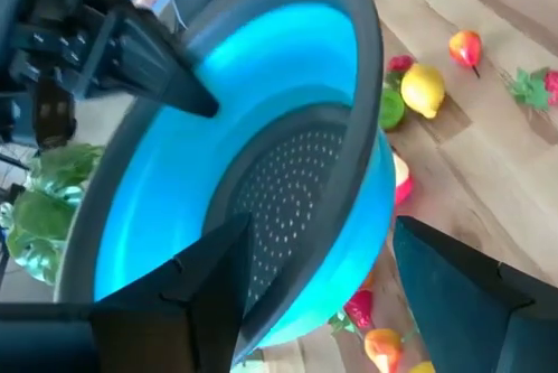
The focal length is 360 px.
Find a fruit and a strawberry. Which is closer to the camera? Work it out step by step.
Fruit: pixel (421, 85), depth: about 36.8 cm
Strawberry: pixel (359, 306), depth: about 32.6 cm
Depths: 32.6 < 36.8
Closer: strawberry
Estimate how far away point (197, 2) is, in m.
0.49
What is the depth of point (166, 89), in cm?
22.5
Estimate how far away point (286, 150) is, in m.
0.21
